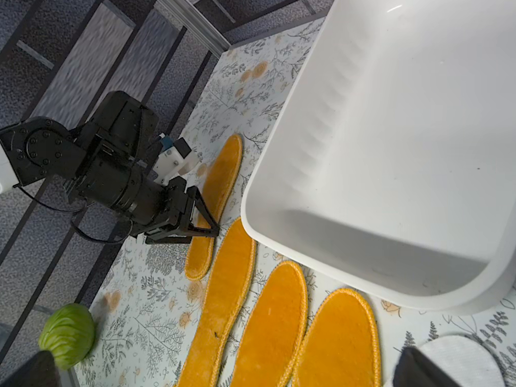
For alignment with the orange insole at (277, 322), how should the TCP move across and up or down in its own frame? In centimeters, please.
5.4 cm to the right, 19.7 cm down
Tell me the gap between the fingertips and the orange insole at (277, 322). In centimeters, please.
27.9 cm
